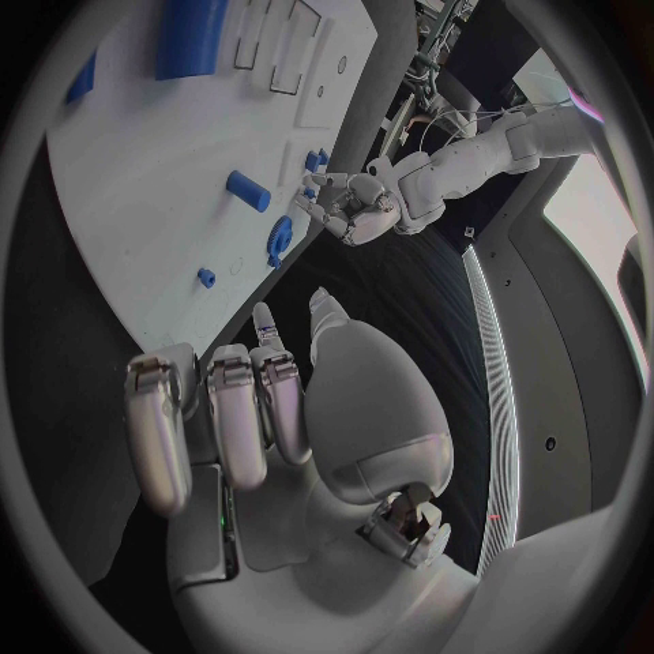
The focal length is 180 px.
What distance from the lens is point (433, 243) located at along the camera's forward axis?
222.6 centimetres

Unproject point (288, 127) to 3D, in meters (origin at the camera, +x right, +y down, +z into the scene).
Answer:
(-0.038, -0.179, 0.157)

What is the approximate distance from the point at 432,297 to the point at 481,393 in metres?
0.819

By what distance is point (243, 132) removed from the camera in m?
0.111

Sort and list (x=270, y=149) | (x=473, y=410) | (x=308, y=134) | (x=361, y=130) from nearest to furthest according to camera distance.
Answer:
(x=270, y=149) → (x=308, y=134) → (x=361, y=130) → (x=473, y=410)

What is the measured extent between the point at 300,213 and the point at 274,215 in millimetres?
102

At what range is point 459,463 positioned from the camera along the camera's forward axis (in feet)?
2.628

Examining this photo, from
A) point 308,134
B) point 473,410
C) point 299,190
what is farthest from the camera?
point 473,410

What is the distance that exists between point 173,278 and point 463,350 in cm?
183.5

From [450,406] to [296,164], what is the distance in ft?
4.228

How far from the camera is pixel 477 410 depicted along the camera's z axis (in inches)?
42.14

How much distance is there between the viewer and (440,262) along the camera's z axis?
1.996 meters

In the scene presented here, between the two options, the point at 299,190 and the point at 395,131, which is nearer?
the point at 299,190

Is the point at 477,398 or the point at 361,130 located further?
the point at 477,398

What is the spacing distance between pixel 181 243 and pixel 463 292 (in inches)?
106.85

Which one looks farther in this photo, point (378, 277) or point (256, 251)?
point (378, 277)

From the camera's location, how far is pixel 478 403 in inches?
43.65

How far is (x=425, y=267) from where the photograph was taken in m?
1.674

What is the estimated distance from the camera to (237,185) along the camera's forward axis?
0.122 metres

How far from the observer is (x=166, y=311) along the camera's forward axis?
0.126 meters

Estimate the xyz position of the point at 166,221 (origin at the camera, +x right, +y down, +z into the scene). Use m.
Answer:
(-0.107, -0.058, 0.091)

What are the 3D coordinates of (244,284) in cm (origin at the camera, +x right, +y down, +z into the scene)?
(-12.0, -5.3, 26.6)

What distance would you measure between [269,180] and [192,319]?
155mm
